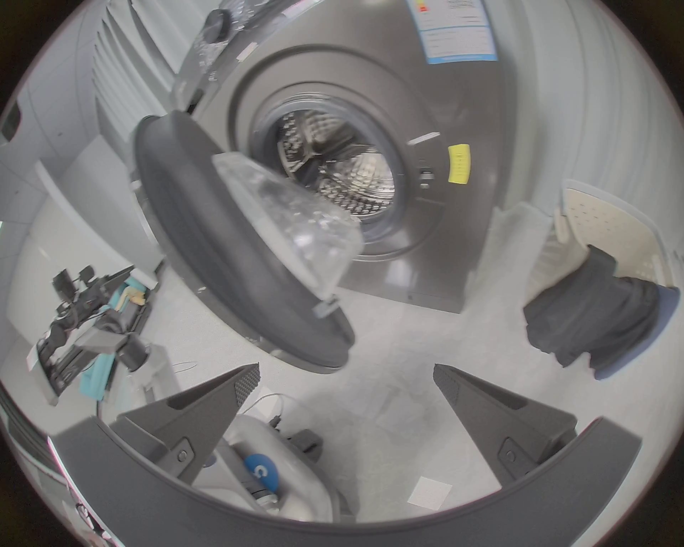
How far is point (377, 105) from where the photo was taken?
0.175 m

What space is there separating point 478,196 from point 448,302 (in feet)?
1.114

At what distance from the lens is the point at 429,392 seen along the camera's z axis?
0.436m

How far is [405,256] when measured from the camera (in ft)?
1.283

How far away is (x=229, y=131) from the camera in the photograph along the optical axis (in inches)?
11.28

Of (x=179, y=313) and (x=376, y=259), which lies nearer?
(x=376, y=259)

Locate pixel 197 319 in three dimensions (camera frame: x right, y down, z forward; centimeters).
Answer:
(-101.7, 32.5, 107.9)

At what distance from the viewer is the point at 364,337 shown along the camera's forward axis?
61.2cm

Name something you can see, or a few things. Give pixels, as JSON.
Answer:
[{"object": "open door", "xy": [200, 242]}, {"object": "clothes", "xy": [592, 314]}]

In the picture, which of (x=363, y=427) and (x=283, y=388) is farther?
(x=283, y=388)

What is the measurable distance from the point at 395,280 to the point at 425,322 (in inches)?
7.66

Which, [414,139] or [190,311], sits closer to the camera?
[414,139]

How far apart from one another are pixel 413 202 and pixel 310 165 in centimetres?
44.9

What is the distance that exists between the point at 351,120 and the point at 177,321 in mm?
1772

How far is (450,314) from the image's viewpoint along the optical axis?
537mm

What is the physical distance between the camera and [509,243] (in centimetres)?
56.9

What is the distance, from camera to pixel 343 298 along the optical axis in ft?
2.406

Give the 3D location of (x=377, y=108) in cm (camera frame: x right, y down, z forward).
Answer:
(4.4, -20.2, 17.8)
